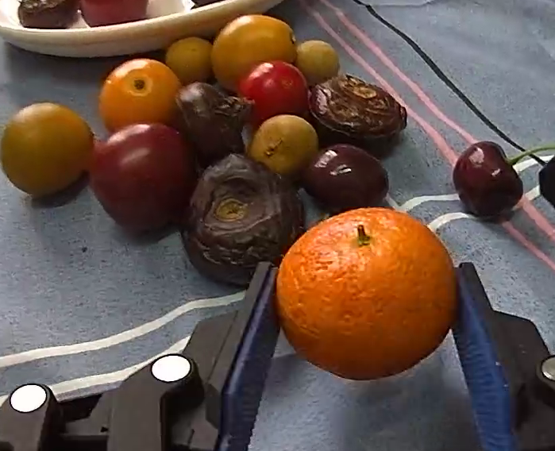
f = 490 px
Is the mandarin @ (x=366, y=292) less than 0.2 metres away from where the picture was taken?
yep

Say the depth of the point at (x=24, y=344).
0.153 metres

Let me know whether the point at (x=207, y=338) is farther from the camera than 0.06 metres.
yep

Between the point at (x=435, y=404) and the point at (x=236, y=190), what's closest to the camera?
the point at (x=435, y=404)

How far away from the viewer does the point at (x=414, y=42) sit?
0.256 metres

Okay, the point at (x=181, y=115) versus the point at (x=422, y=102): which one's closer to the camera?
the point at (x=181, y=115)

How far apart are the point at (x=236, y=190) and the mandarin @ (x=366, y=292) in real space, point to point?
0.077 metres

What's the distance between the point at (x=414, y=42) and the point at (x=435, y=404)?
0.205 metres

